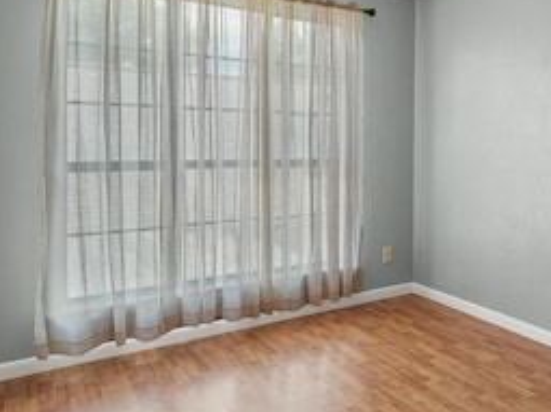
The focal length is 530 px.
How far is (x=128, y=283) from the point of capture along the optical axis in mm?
3389

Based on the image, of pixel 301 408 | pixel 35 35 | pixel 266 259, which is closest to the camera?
pixel 301 408

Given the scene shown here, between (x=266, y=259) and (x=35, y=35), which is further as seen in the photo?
(x=266, y=259)

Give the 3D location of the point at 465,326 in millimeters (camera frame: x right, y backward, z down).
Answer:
(1324, -3507, 827)

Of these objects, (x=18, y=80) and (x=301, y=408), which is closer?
(x=301, y=408)

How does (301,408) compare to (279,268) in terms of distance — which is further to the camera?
(279,268)

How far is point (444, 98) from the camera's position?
12.7ft

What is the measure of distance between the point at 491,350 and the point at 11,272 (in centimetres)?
270

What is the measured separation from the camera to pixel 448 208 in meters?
3.90

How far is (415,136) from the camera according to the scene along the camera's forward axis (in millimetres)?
4190

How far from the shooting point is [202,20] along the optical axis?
3.35 meters

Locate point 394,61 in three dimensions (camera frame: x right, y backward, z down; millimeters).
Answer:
(973, -4047, -1168)

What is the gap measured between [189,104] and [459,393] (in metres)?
2.26

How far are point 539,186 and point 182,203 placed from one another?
2.22 metres

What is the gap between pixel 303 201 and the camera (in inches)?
150

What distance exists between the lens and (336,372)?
299 centimetres

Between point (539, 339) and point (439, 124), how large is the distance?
5.70 feet

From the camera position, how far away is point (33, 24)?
3.11 meters

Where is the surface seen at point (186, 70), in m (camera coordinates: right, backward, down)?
(-0.49, -3.36, -0.85)

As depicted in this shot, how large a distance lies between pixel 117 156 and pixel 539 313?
8.89ft

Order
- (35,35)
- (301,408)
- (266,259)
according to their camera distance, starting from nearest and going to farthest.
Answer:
(301,408) → (35,35) → (266,259)

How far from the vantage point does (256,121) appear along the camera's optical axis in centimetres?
358

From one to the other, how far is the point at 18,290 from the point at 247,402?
1.39 meters
